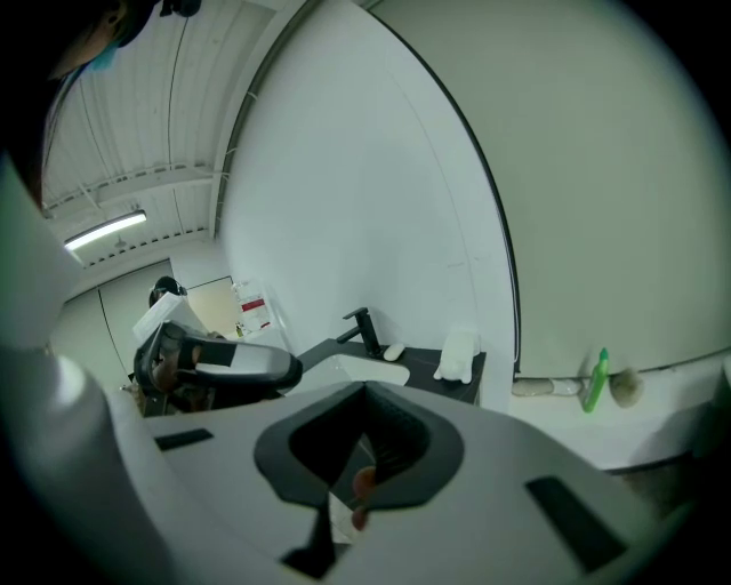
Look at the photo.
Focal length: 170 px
What's the distance from my viewpoint to pixel <299, 313>?
105.8 centimetres
From the camera, how far is pixel <521, 237>?
39.3 centimetres
Depth-wise, which is further back, pixel <239, 275> or pixel <217, 321>?
pixel <217, 321>
Depth estimate for pixel <476, 344>, please.
42.6 centimetres
